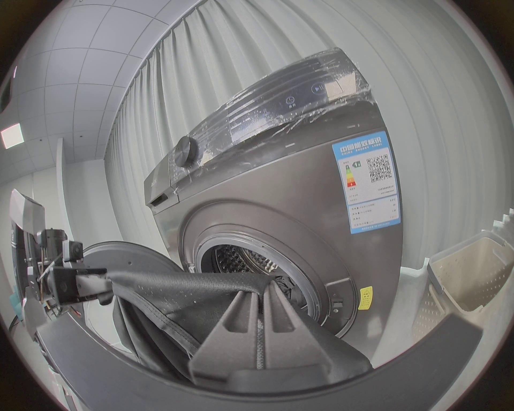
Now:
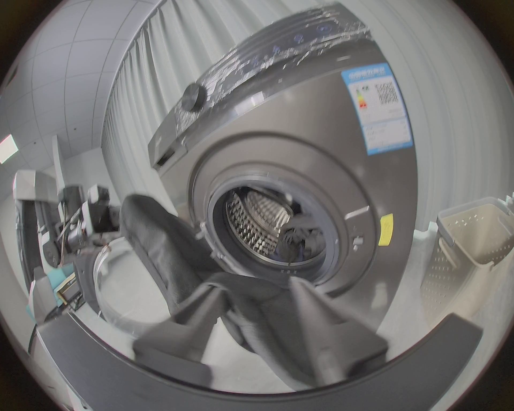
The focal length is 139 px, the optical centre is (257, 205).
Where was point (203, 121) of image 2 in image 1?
[194, 177]
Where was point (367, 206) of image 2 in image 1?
[347, 277]
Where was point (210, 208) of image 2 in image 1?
[199, 256]
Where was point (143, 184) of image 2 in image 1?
[140, 205]
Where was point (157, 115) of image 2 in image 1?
[161, 143]
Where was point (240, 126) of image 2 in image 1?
[227, 191]
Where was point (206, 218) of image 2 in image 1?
[195, 264]
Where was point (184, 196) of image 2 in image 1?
[175, 239]
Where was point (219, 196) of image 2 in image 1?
[207, 248]
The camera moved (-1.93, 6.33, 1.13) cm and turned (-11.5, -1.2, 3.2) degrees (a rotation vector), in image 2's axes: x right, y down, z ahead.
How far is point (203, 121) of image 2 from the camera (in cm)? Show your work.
Same point in image 1: (194, 177)
Lens distortion: too large to triangulate
Depth by eye ≈ 22.5 cm
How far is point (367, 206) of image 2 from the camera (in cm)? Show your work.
Same point in image 1: (347, 277)
Lens distortion: too large to triangulate
Depth by eye ≈ 17.4 cm
